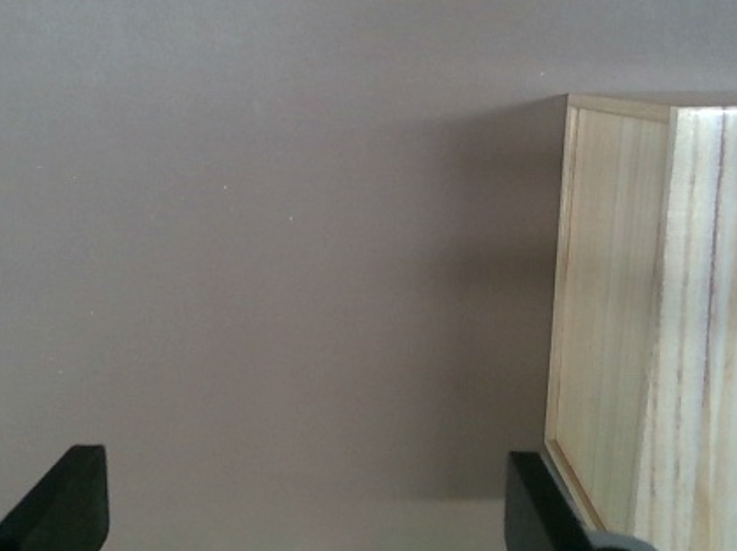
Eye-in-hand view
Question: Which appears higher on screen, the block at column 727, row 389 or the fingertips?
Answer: The block at column 727, row 389 is higher in the photo.

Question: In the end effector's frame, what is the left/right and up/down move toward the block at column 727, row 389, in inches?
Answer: You'd move 10.1 inches to the right and 2.5 inches down.

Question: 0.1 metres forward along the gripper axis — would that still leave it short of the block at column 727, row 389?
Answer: yes

